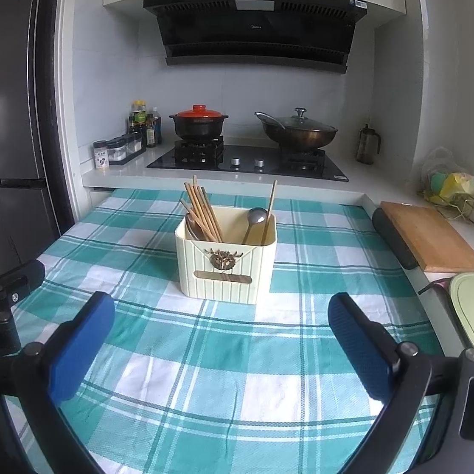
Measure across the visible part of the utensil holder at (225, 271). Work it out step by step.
Physical size ≈ 15.7 cm
Edge pixels: (176, 248), (273, 259)
Size in the image = √((273 - 176)² + (259 - 248)²) = 98 px
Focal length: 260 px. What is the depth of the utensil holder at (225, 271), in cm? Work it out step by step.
Distance = focal length × physical size / size in the image = 260 × 15.7 / 98 = 41.7 cm
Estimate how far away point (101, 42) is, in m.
0.845
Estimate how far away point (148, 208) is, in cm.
77.8
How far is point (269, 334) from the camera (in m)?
0.381
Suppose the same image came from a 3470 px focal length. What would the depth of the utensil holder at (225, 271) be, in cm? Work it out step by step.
Distance = focal length × physical size / size in the image = 3470 × 15.7 / 98 = 555.9 cm
